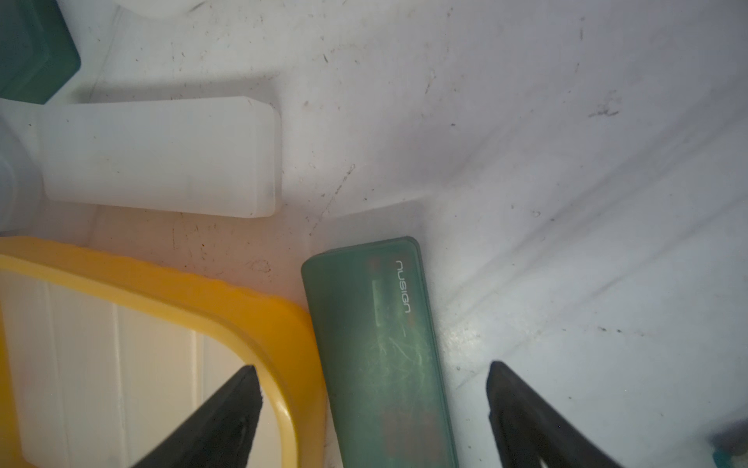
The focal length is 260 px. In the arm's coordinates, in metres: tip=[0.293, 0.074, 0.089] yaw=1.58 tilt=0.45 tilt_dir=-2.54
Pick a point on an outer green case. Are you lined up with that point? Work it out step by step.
Outer green case: pixel (364, 283)
Where the gripper would land: (394, 320)
Error right in the picture ≈ -0.017 m
Error up in the picture ≈ 0.018 m
Picture right, in the arm's axes = (cos(yaw), sin(yaw)) = (cos(1.58), sin(1.58)) = (-0.009, 1.000)
Picture up, in the arm's axes = (-sin(yaw), cos(yaw)) = (-1.000, -0.009)
Move = error right × picture right + error up × picture up = -0.017 × (-0.009, 1.000) + 0.018 × (-1.000, -0.009) = (-0.018, -0.017) m
Target = tip + move = (0.293, 0.074) + (-0.018, -0.017) = (0.275, 0.057) m
Length of the move = √((-0.018)² + (-0.017)²) = 0.025 m
Lined up (within 0.02 m)? 0.025 ≥ 0.02, so no
